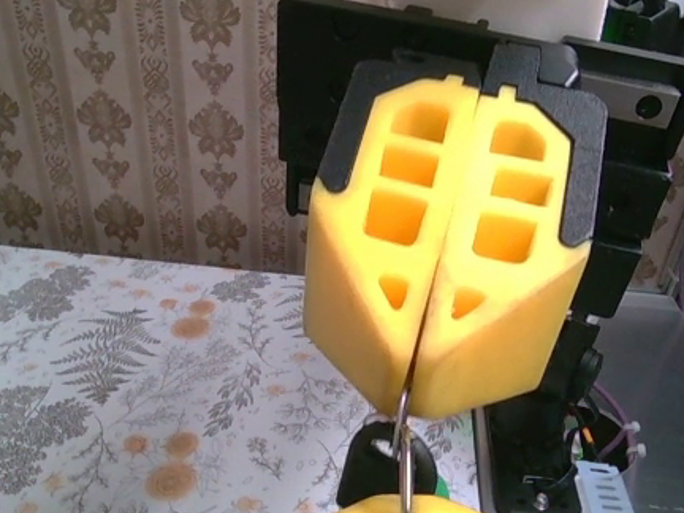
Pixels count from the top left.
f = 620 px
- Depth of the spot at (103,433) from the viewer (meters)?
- 0.550 meters.
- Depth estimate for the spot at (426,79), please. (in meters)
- 0.130 meters.
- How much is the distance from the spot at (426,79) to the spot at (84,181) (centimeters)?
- 80.7 centimeters.
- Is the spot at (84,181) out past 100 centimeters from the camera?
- No.
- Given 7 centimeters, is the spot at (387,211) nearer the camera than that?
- No.
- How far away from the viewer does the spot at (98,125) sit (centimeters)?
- 81.0 centimeters.
